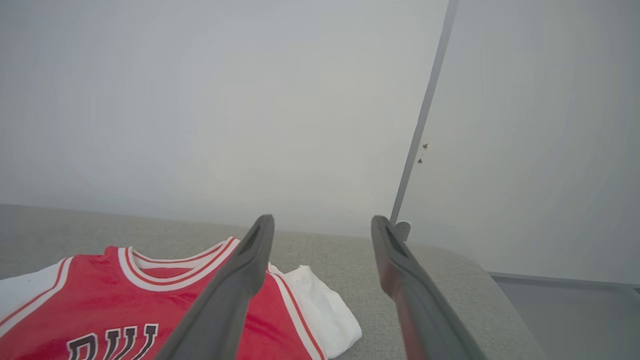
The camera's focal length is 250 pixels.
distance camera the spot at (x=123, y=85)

~17.5 in.

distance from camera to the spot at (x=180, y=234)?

~15.8 in.

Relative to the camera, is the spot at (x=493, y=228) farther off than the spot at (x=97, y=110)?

Yes.

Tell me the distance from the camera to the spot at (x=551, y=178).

~23.5 in.

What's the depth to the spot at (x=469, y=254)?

~28.1 in.

